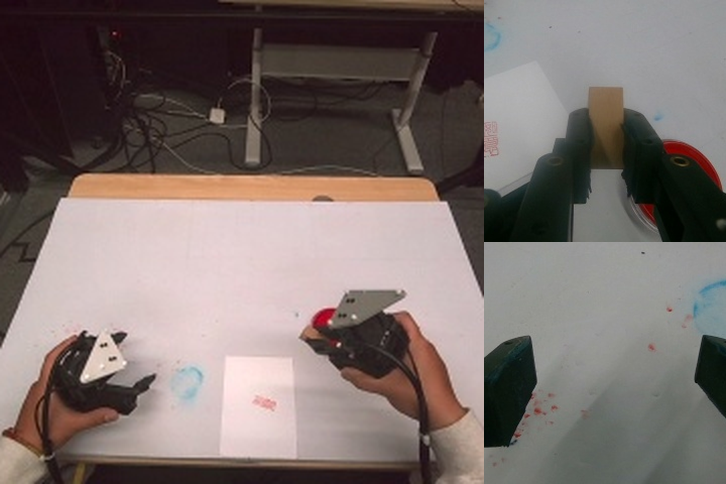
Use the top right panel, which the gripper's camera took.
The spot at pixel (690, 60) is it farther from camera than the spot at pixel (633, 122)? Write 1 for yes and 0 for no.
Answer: 1
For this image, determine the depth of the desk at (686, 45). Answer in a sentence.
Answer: The distance between the lens and the desk at (686, 45) is 27.5 cm.
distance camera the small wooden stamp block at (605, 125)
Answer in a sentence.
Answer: The distance from the camera to the small wooden stamp block at (605, 125) is 9.7 cm.
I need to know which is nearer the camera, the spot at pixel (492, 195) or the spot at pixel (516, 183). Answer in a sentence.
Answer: The nearer to the camera, of the spot at pixel (492, 195) and the spot at pixel (516, 183), is the spot at pixel (492, 195).
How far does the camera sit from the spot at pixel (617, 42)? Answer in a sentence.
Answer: From the look of it, the spot at pixel (617, 42) is 25.6 cm from the camera.
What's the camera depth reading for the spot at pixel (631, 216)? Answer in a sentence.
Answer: The picture puts the spot at pixel (631, 216) at a depth of 18.0 cm.
